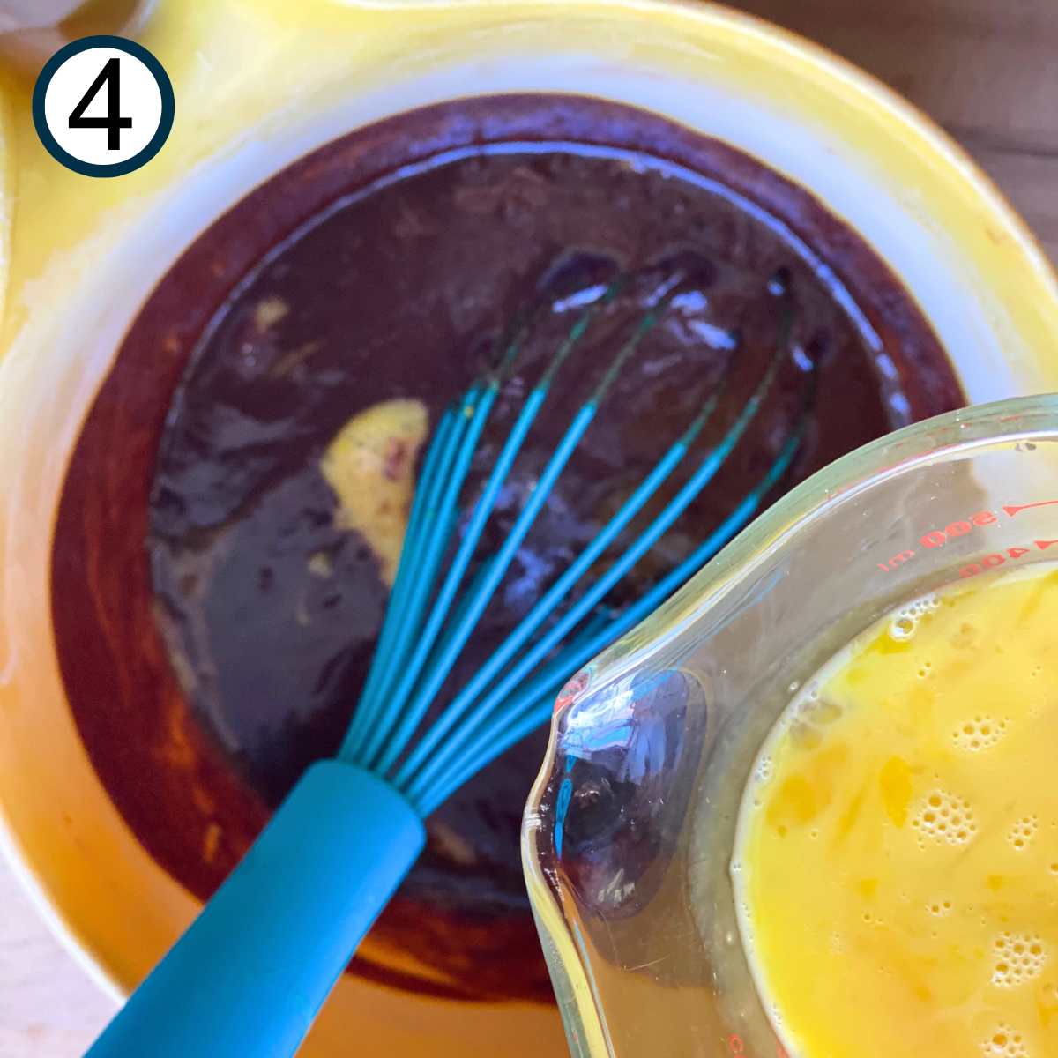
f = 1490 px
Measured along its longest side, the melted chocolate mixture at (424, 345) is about 190 mm.
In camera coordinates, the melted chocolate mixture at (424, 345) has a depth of 315 mm.
